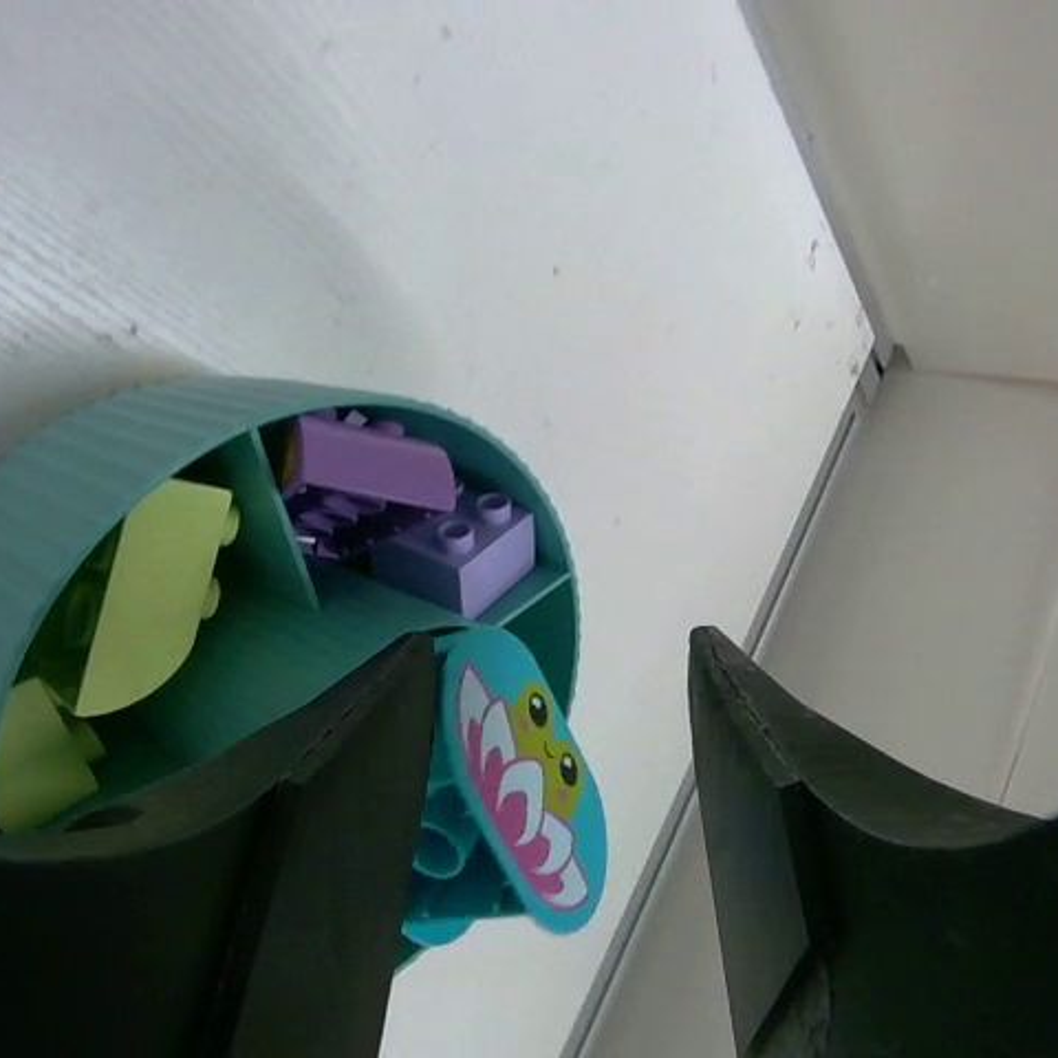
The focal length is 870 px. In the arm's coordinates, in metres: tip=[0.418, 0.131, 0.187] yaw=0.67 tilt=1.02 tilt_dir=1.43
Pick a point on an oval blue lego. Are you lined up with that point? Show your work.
Oval blue lego: pixel (519, 783)
Going straight down, the gripper lands at: (484, 624)
Gap right in the picture ≈ -0.005 m (as if seen from straight overhead; perspective puts the point's pixel right of the landing spot)
Gap up in the picture ≈ -0.026 m
Picture right, in the arm's axes = (cos(yaw), sin(yaw)) = (cos(0.67), sin(0.67)) = (0.784, 0.621)
Picture up, in the arm's axes = (-sin(yaw), cos(yaw)) = (-0.621, 0.784)
Move = gap right × picture right + gap up × picture up = -0.005 × (0.784, 0.621) + (-0.026) × (-0.621, 0.784) = (0.012, -0.023) m
Target = tip + move = (0.418, 0.131) + (0.012, -0.023) = (0.430, 0.108) m
Distance to move = √(0.012² + (-0.023)²) = 0.026 m
Lined up (within 0.02 m)? 0.026 ≥ 0.02, so no
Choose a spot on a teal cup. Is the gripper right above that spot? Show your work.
Teal cup: pixel (16, 530)
Going straight down, the gripper lands at: (484, 624)
Gap right in the picture ≈ -0.051 m
Gap up in the picture ≈ 0.016 m
Picture right, in the arm's axes = (cos(yaw), sin(yaw)) = (cos(0.67), sin(0.67)) = (0.784, 0.621)
Picture up, in the arm's axes = (-sin(yaw), cos(yaw)) = (-0.621, 0.784)
Move = gap right × picture right + gap up × picture up = -0.051 × (0.784, 0.621) + 0.016 × (-0.621, 0.784) = (-0.050, -0.019) m
Target = tip + move = (0.418, 0.131) + (-0.050, -0.019) = (0.368, 0.112) m
Distance to move = √((-0.050)² + (-0.019)²) = 0.053 m
Lined up (within 0.02 m)? 0.053 ≥ 0.02, so no
